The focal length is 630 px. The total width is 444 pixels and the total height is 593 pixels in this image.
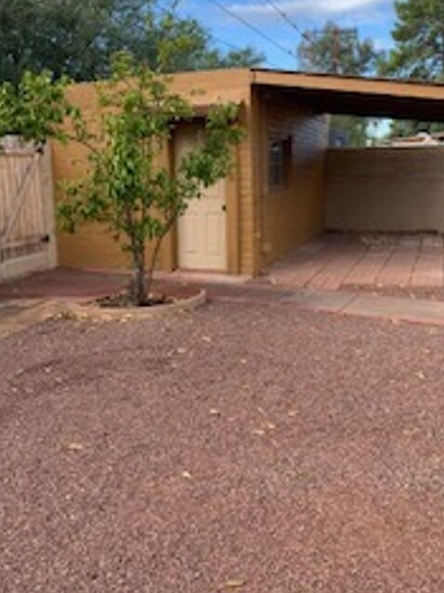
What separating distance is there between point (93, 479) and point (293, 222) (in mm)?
8248

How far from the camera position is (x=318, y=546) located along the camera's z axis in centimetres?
266

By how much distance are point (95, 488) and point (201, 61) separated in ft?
67.4

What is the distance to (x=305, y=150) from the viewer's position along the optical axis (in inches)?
466

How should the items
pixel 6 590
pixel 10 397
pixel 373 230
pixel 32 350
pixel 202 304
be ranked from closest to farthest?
pixel 6 590 < pixel 10 397 < pixel 32 350 < pixel 202 304 < pixel 373 230

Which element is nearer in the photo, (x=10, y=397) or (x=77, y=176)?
(x=10, y=397)

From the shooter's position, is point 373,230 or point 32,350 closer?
point 32,350

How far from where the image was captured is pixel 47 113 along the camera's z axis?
5.82 metres

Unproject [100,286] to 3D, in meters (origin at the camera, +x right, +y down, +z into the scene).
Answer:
(-1.56, -0.14, 8.12)

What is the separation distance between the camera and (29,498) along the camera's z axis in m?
3.06

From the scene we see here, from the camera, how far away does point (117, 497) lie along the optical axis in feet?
10.0

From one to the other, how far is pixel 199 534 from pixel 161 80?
5.10 meters

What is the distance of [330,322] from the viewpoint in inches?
244

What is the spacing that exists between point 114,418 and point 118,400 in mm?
315

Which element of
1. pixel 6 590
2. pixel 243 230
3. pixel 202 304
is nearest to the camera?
pixel 6 590

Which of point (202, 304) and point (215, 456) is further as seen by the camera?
point (202, 304)

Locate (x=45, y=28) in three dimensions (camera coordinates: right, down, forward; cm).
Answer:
(-409, -618, 1429)

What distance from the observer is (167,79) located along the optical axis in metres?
6.38

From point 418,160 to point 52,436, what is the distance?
11634 millimetres

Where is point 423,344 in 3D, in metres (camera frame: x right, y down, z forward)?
(1.73, 0.41, 5.45)

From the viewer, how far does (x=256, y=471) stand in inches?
130

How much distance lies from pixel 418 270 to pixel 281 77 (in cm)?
338

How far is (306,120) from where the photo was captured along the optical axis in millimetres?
11667
